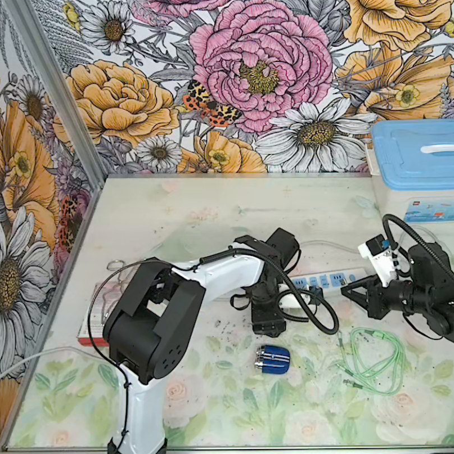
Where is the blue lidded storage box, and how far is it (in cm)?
(422, 170), 101.6 cm
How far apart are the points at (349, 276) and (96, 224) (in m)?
0.68
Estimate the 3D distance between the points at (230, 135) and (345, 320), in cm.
58.5
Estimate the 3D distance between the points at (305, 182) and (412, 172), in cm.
34.2
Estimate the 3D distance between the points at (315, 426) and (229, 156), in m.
0.75
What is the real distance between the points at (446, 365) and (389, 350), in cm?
12.0
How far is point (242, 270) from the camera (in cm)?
67.6
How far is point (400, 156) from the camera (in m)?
1.04
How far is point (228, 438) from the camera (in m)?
0.80
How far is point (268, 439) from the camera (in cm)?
80.2
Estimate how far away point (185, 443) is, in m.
0.80
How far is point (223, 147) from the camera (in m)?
1.21
